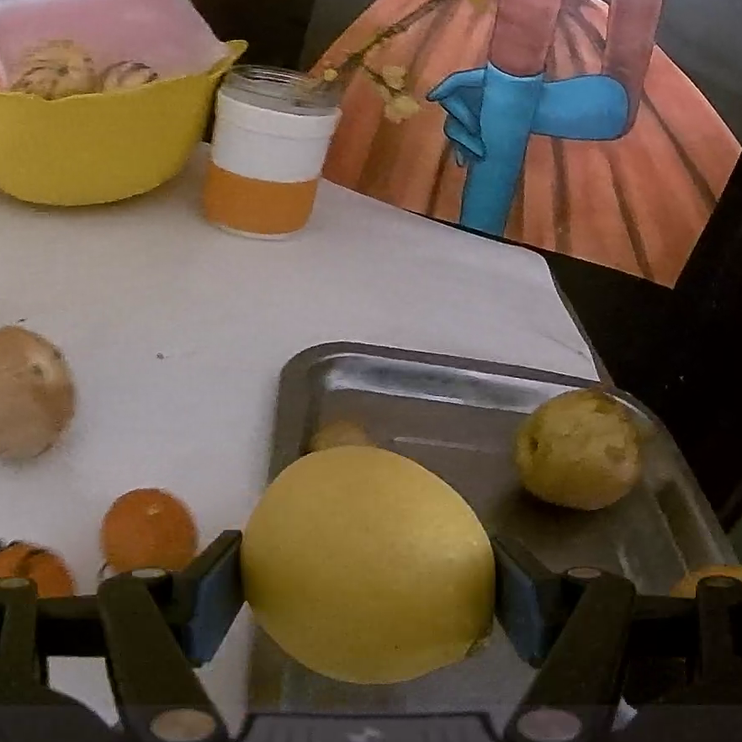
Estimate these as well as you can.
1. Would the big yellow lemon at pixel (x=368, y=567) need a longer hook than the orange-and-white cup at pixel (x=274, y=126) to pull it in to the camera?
No.
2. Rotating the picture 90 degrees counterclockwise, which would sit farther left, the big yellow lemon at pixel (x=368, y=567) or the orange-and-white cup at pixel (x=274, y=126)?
The orange-and-white cup.
